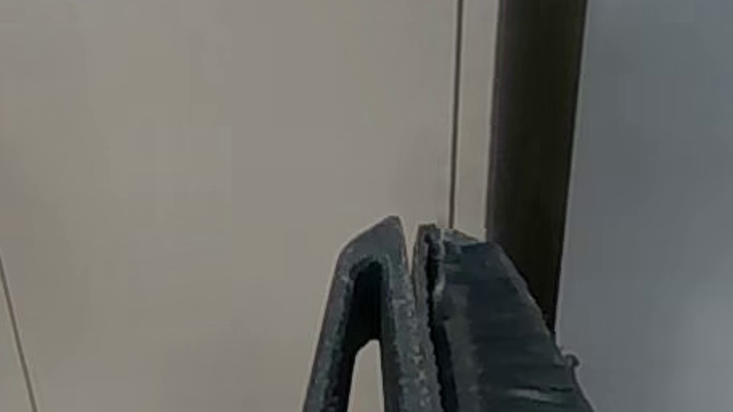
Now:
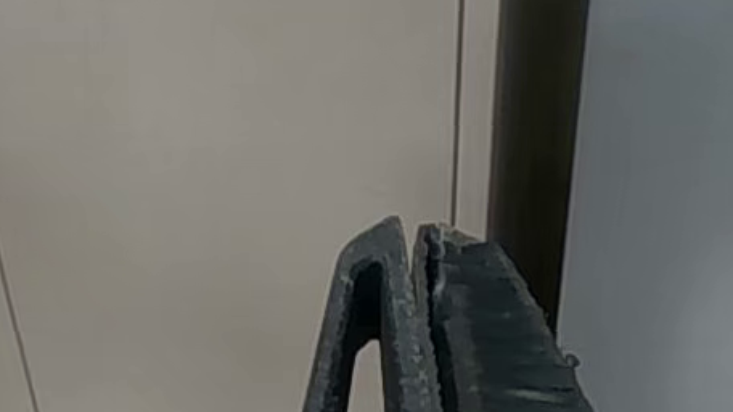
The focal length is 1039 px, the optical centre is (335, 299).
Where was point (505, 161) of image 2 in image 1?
[497, 229]
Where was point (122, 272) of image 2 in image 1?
[130, 327]
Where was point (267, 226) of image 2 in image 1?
[269, 286]
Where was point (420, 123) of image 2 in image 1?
[416, 194]
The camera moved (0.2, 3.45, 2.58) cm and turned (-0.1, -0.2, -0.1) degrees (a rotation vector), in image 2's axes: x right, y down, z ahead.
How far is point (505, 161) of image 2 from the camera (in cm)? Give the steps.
Same point in image 1: (497, 229)
Lens distortion: small
Corrected for the turn = (497, 229) rotated by (0.1, 0.2, 0.1) degrees = (501, 227)
Shift in y = 227 - 161 = 66 px
Pixels from centre = 227 - 299 = -72 px
Depth = (focal length * move down - pixels from centre * move ahead) / shift = (1039 * 3.45 - (-72) * 2.58) / 66 = (3584.55 - (-185.76)) / 66 = 3770.31 / 66 = 57.1 cm
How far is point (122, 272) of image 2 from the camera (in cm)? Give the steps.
Same point in image 1: (130, 327)
Lens distortion: small
Corrected for the turn = (130, 327) rotated by (0.1, 0.2, 0.1) degrees = (134, 325)
Shift in y = 325 - 272 = 53 px
Pixels from centre = 325 - 299 = 26 px
Depth = (focal length * move down - pixels from centre * move ahead) / shift = (1039 * 3.45 - 26 * 2.58) / 53 = (3584.55 - 67.08) / 53 = 3517.47 / 53 = 66.4 cm
